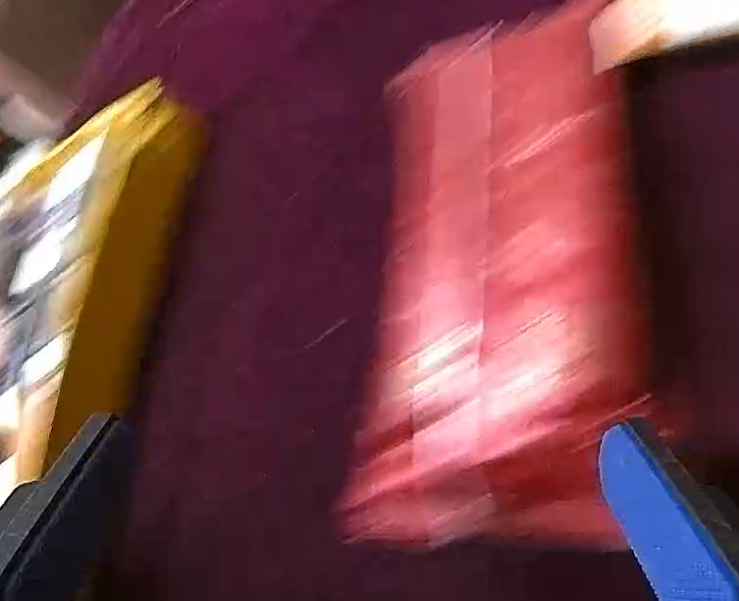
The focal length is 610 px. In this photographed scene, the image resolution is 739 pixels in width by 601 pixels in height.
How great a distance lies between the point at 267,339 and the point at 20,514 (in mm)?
164

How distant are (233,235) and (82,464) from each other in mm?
198

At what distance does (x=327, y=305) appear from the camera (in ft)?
0.747

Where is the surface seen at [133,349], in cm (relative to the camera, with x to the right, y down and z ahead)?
(-12.1, 2.7, 29.4)

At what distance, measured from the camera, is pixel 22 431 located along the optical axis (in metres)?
0.261

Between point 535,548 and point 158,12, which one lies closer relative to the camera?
point 535,548

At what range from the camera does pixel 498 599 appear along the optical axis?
0.147 meters

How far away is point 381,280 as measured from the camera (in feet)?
0.707

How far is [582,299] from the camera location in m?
0.137

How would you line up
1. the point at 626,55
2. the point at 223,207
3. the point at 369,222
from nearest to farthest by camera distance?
the point at 626,55 < the point at 369,222 < the point at 223,207

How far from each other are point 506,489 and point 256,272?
15.9 centimetres

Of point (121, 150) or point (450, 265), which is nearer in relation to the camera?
point (450, 265)

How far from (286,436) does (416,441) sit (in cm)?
7.6

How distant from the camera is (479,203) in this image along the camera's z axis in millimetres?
172

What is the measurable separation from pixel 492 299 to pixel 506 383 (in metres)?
0.024

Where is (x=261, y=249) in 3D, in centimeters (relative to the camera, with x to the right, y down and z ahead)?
(-4.8, -2.2, 26.6)

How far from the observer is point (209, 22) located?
41.8 centimetres

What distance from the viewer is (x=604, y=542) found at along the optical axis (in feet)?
0.447

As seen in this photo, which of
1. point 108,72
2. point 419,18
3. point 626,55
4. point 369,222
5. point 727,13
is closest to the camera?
point 727,13

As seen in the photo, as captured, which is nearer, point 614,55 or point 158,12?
point 614,55

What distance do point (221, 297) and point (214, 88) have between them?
0.165 meters

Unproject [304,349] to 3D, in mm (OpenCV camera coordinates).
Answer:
(-24, 18, 226)

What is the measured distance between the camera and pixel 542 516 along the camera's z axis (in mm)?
144
